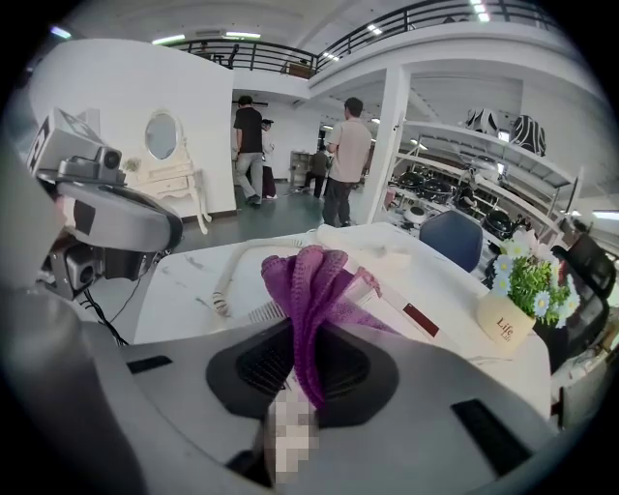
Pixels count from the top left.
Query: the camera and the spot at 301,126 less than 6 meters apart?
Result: yes
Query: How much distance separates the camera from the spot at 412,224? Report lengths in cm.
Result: about 155.8 centimeters
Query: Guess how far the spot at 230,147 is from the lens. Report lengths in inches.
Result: about 64.1 inches
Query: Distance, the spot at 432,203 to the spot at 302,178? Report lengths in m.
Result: about 4.625 meters
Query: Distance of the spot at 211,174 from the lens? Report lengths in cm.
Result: about 168.1 centimeters
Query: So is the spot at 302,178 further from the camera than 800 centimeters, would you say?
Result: no
